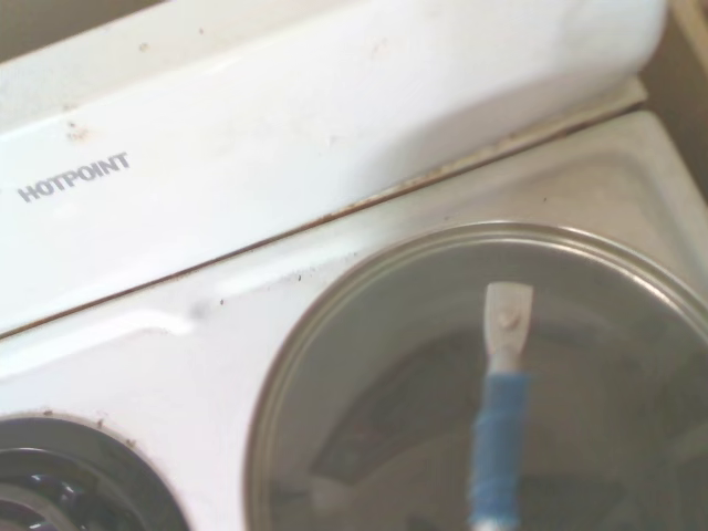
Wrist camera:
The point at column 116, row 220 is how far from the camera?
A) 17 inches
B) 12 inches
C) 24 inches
B
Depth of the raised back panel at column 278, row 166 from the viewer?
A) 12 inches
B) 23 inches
A
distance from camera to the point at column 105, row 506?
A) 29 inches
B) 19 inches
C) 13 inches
C
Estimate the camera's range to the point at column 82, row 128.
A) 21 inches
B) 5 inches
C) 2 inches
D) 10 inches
D
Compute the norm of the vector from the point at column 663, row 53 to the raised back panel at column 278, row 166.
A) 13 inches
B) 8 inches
B
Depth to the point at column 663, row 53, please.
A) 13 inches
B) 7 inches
A
